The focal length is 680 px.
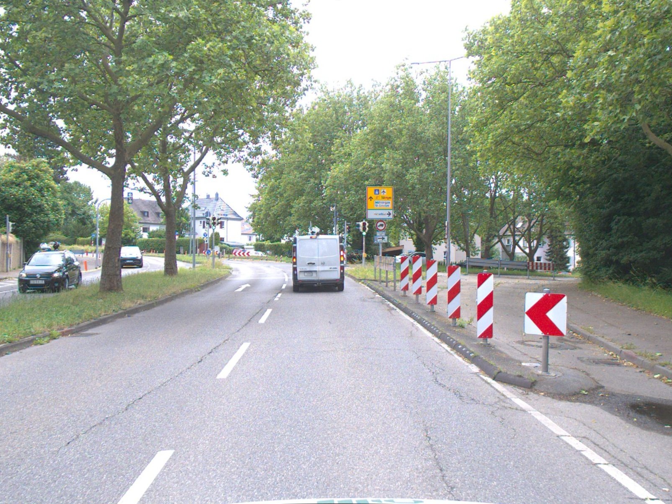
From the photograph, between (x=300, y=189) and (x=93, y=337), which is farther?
(x=300, y=189)

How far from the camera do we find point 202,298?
22.2 m

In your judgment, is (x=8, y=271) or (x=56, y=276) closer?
(x=56, y=276)

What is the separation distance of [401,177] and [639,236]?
4057cm

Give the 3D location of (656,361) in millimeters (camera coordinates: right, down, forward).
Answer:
(4431, 1444, 9401)

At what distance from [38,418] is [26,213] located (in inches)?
1884

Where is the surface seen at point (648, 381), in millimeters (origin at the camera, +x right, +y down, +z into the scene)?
(3919, 1554, 8510)

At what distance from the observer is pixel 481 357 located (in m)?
9.45

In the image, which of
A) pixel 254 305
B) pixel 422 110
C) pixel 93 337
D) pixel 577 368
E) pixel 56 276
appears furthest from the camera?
pixel 422 110

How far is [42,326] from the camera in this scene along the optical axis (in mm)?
12090

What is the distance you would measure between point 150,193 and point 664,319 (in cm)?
2208

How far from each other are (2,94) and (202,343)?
14.4m

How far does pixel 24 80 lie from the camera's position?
60.7ft

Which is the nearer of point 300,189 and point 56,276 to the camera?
point 56,276

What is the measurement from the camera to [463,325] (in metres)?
13.5

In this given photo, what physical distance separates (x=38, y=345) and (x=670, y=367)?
9656 millimetres

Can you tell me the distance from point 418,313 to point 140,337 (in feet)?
20.3

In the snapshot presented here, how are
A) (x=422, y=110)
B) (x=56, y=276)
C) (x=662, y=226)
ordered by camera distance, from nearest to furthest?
(x=662, y=226)
(x=56, y=276)
(x=422, y=110)

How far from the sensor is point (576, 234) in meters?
26.6

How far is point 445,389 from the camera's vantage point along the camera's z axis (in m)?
7.64

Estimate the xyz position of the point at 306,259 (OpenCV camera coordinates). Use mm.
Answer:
(-1001, 254, 23348)

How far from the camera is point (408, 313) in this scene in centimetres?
1581

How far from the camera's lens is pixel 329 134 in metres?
73.6
